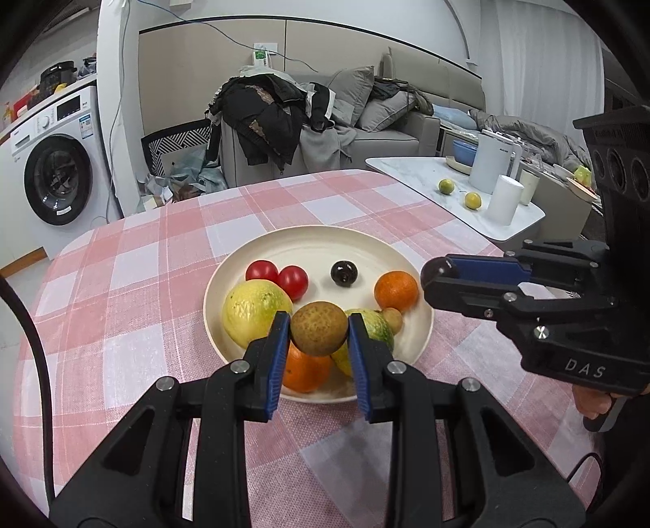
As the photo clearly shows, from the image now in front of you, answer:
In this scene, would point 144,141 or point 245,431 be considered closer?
point 245,431

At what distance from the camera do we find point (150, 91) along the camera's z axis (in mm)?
1336

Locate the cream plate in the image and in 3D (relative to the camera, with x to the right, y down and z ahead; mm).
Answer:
[325, 244], at (9, -15, 331)

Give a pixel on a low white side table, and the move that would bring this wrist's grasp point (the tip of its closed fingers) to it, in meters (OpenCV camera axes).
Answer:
[428,180], offset (0.450, -0.344, 0.796)

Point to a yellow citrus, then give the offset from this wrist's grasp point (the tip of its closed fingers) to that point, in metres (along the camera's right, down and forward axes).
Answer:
(256, 311), offset (-0.047, 0.007, 0.052)

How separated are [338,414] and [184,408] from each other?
15.0cm

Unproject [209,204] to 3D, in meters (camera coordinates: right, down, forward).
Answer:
(-0.210, -0.099, 0.442)

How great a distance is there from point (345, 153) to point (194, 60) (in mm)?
1537

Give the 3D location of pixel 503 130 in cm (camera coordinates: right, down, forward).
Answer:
(195.4, -131.9, 185.1)

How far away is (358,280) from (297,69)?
7.975 feet

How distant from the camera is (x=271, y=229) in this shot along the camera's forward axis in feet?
1.251

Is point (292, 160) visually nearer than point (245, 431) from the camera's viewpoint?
No

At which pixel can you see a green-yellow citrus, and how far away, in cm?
(376, 325), 18.0 cm

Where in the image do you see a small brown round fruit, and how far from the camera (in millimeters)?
[318, 328], 115 millimeters

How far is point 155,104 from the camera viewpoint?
142.3cm

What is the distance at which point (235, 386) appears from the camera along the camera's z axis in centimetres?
6.9

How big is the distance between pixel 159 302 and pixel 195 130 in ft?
6.073

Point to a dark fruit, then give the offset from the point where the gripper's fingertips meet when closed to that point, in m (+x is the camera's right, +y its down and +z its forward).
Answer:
(343,273), offset (0.028, -0.015, 0.144)

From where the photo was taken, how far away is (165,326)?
227 mm

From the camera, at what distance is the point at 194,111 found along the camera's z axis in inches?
64.72

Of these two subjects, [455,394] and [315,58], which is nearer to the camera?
[455,394]

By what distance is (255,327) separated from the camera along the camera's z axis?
0.589ft

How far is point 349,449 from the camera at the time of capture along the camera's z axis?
0.490 feet
